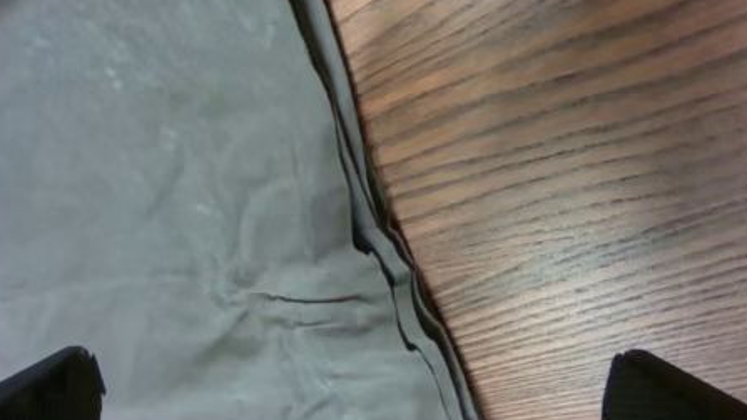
fingers to the pale grey garment located at (117, 203) how far
Close to 17.8 centimetres.
